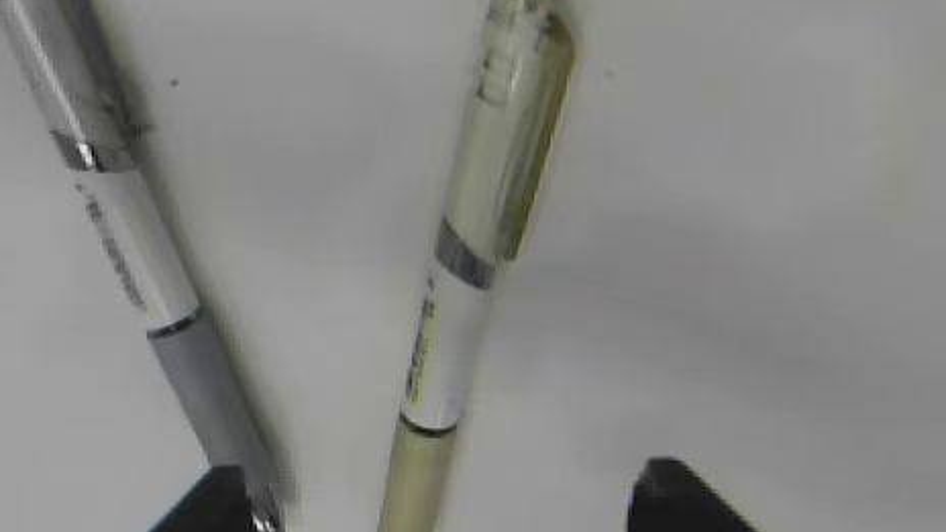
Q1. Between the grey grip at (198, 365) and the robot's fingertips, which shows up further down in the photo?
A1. the robot's fingertips

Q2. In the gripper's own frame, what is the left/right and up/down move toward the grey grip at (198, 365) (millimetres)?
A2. 45 millimetres left, 23 millimetres down

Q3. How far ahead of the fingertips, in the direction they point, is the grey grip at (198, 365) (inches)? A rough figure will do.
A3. 3 inches

